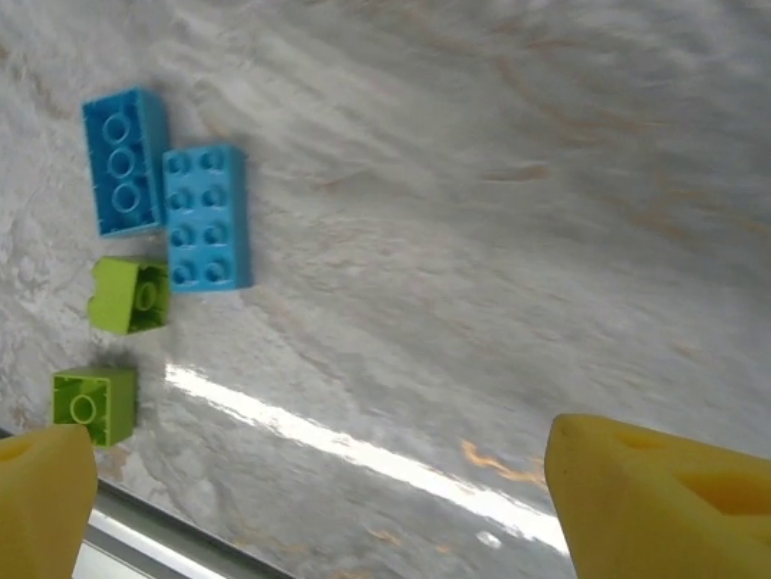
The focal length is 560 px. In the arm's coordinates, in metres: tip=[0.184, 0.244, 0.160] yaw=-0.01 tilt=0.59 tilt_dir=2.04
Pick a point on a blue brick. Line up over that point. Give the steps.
Blue brick: pixel (125, 122)
Going straight down, the gripper lands at: (423, 344)
Offset right in the picture ≈ -0.127 m
Offset up in the picture ≈ 0.101 m
Picture right, in the arm's axes = (cos(yaw), sin(yaw)) = (cos(-0.01), sin(-0.01)) = (1.000, -0.010)
Picture up, in the arm's axes = (-sin(yaw), cos(yaw)) = (0.010, 1.000)
Move = offset right × picture right + offset up × picture up = -0.127 × (1.000, -0.010) + 0.101 × (0.010, 1.000) = (-0.126, 0.102) m
New position = tip + move = (0.184, 0.244) + (-0.126, 0.102) = (0.058, 0.346) m
Length of the move = √((-0.126)² + 0.102²) = 0.162 m
Lined up already (within 0.02 m)? 0.162 ≥ 0.02, so no
